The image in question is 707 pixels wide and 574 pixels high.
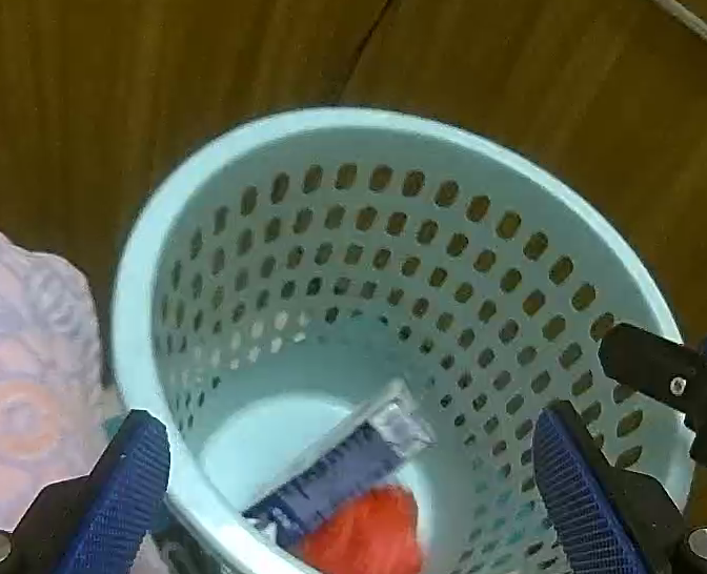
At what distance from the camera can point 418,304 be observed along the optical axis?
443 mm

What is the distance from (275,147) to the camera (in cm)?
31.7

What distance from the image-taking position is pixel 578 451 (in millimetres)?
98

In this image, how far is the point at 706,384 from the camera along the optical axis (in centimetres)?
15.8

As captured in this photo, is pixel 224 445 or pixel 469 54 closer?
pixel 224 445

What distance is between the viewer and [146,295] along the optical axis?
23.8cm

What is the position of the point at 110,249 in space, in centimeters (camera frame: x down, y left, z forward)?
(-3.8, 25.7, 65.2)

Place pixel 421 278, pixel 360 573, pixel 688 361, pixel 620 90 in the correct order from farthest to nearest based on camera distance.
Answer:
pixel 620 90 > pixel 421 278 > pixel 360 573 > pixel 688 361

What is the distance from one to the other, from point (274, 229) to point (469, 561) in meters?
0.239

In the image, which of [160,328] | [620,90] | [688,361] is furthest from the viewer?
[620,90]

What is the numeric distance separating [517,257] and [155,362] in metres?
0.234

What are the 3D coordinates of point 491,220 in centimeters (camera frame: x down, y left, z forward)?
(-3.9, -8.2, 37.7)

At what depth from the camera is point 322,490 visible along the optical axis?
15.15 inches

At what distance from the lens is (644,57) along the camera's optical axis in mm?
486

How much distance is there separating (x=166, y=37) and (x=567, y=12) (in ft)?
1.158

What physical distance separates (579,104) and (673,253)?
16.4 centimetres

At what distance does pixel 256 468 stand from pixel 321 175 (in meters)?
0.227

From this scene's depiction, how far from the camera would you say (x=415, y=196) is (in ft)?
1.242

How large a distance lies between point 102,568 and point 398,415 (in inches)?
12.65

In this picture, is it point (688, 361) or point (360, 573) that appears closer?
point (688, 361)

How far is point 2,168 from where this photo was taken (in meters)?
0.472

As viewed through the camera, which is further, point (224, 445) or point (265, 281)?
point (224, 445)

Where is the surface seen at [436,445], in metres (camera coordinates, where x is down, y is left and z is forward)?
(0.121, -0.063, 0.482)
